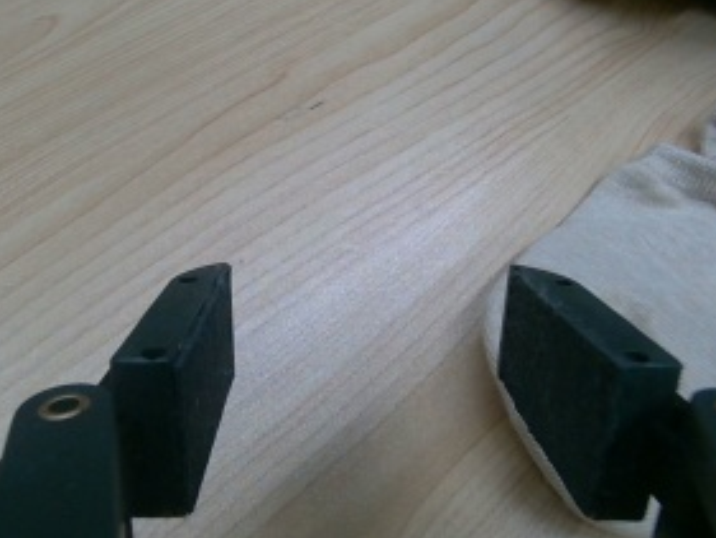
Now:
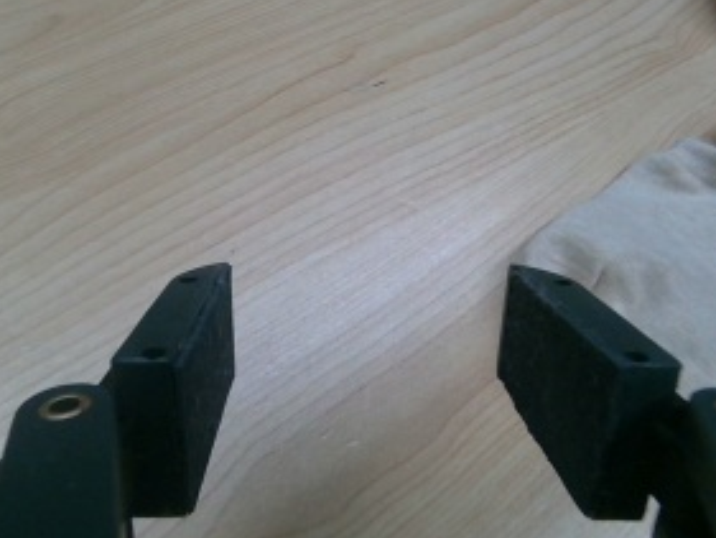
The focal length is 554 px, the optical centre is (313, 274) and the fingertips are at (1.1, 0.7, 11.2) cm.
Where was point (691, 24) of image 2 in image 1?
[657, 3]
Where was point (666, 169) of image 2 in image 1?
[640, 181]
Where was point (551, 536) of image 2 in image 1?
out of view
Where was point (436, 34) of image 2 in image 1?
[378, 41]
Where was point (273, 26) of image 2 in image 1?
[196, 48]
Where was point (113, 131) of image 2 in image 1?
[15, 192]
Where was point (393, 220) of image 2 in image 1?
[339, 270]
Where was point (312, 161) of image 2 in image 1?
[243, 207]
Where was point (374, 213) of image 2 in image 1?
[316, 263]
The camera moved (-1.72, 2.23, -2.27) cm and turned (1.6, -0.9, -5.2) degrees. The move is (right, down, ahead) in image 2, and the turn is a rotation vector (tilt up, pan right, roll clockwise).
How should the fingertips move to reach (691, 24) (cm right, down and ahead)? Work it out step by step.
Match in image 1: (657, 3)
Lens distortion: small
Without the rotation = (657, 3) rotated by (-1.6, 0.9, 5.2) degrees = (687, 52)
Shift in y = 52 − 24 = 28 px
Pixels from centre = 52 − 274 = -222 px
Depth = (focal length × move down − pixels from centre × move ahead) ÷ shift = (554 × 2.23 − (-222) × (-2.27)) ÷ 28 = (1235.42 − 503.94) ÷ 28 = 731.48 ÷ 28 = 26.1 cm
Right of the camera ≈ 18.1 cm
Down from the camera ≈ -11.9 cm
From the fingertips = (right, down, depth) − fingertips = (18.1, -11.9, 26.1) − (1.1, 0.7, 11.2) = (17.0, -12.6, 14.9) cm
Between the fingers? no
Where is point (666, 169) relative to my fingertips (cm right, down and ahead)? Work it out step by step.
Match in image 1: (640, 181)
Lens distortion: small
Without the rotation = (640, 181) rotated by (-1.6, 0.9, 5.2) degrees = (657, 227)
Shift in y = 227 − 169 = 58 px
Pixels from centre = 227 − 274 = -47 px
Depth = (focal length × move down − pixels from centre × move ahead) ÷ shift = (554 × 2.23 − (-47) × (-2.27)) ÷ 58 = (1235.42 − 106.69) ÷ 58 = 1128.73 ÷ 58 = 19.5 cm
Right of the camera ≈ 12.6 cm
Down from the camera ≈ -3.7 cm
From the fingertips = (right, down, depth) − fingertips = (12.6, -3.7, 19.5) − (1.1, 0.7, 11.2) = (11.5, -4.4, 8.3) cm
Between the fingers? no
